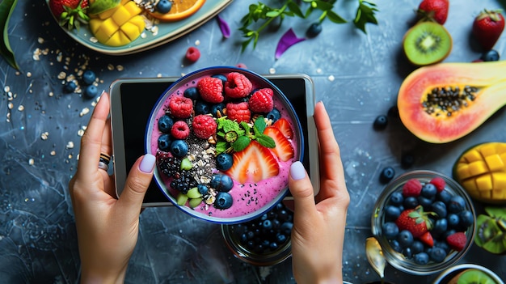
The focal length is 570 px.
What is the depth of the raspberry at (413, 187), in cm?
60.7
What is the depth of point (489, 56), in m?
0.639
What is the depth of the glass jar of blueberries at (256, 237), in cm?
59.8
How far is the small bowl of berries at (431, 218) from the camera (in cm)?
60.5
